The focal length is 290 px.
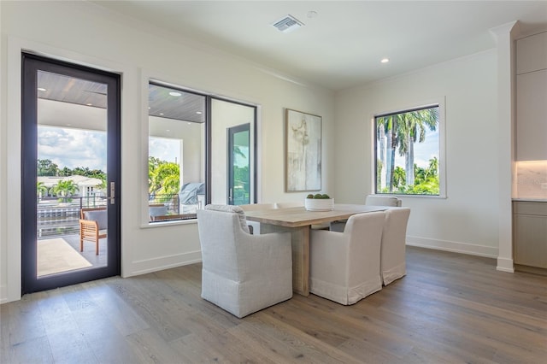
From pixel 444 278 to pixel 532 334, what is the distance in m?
1.16

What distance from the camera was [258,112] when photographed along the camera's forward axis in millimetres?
4656

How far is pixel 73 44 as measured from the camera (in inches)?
114

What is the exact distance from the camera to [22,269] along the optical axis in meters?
2.69

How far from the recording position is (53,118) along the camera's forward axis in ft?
9.59

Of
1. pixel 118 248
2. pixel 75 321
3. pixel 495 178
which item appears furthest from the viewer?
pixel 495 178

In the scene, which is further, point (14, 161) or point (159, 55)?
point (159, 55)

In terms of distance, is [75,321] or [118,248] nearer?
[75,321]

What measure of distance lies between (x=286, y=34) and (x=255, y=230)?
7.93ft

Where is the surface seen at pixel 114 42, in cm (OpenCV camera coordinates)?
(-172, -151, 317)

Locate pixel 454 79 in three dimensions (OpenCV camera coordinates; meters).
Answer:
(2.71, -1.53, 4.40)

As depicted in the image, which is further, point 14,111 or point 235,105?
point 235,105

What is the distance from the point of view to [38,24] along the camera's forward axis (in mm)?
2719

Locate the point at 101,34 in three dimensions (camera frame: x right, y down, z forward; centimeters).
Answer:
(-181, -155, 308)

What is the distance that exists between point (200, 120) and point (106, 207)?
1.65 m

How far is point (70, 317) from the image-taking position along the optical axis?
2.26 meters

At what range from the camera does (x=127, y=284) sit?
2.99m

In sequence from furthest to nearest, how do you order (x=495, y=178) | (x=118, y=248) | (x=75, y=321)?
(x=495, y=178)
(x=118, y=248)
(x=75, y=321)

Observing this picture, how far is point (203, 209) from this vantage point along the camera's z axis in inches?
99.0

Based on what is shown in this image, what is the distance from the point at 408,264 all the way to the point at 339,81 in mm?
3372

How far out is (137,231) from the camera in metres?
3.36

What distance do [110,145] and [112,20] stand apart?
4.39ft

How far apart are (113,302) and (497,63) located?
16.2 feet
